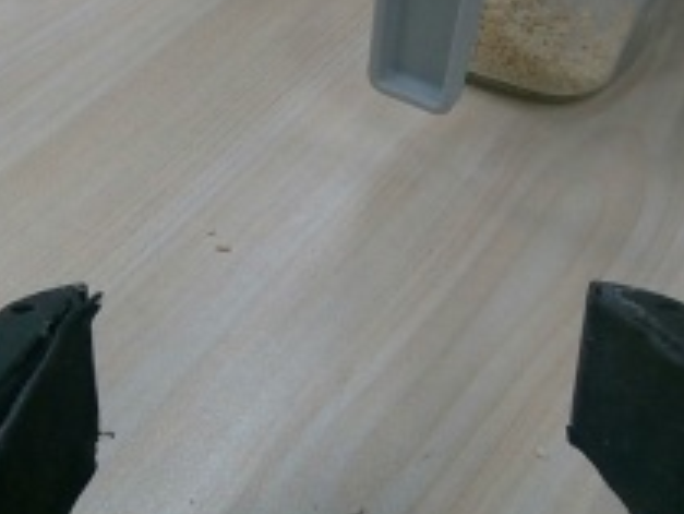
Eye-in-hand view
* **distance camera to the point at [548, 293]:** 16.6 centimetres
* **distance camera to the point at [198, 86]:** 20.6 centimetres
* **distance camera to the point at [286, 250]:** 17.2 centimetres
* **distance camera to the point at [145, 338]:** 15.6 centimetres
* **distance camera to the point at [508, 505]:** 13.7 centimetres
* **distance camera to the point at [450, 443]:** 14.4 centimetres
